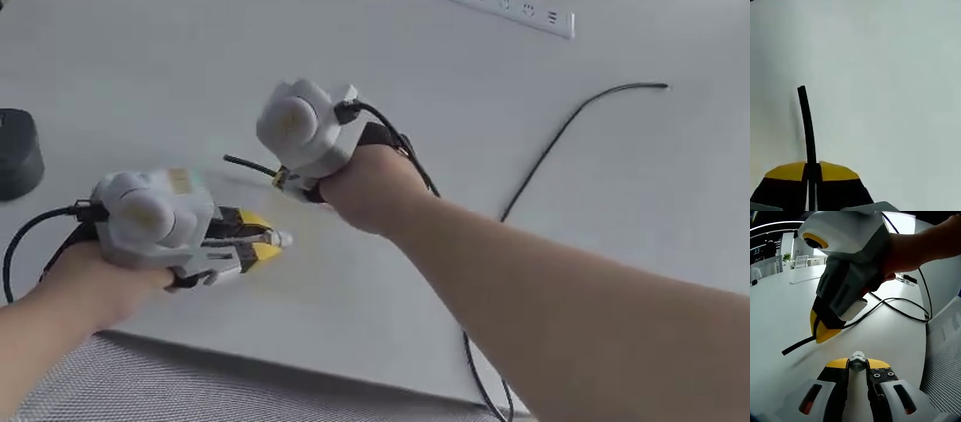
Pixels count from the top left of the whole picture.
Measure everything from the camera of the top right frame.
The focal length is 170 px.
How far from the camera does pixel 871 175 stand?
144 mm

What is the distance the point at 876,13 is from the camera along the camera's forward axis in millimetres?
234

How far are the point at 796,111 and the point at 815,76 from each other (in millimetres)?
41

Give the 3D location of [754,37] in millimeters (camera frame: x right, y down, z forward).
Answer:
(-117, -80, 161)

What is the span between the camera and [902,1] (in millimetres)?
274

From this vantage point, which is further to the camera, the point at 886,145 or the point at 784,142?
the point at 886,145

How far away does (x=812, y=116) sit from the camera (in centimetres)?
14.8

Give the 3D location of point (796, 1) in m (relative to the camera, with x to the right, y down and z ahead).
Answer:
(-0.079, -0.153, 0.202)

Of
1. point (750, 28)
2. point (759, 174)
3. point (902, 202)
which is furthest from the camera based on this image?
point (750, 28)

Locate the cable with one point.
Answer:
(806,122)

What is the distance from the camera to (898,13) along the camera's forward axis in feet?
0.822

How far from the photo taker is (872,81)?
18.1cm

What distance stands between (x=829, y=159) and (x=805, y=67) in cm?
9.5

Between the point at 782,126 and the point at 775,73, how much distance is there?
0.182 feet

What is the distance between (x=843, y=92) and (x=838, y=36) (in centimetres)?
7.6

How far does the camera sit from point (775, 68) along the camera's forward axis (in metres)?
0.154

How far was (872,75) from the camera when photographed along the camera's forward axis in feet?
0.603

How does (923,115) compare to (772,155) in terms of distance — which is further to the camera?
(923,115)
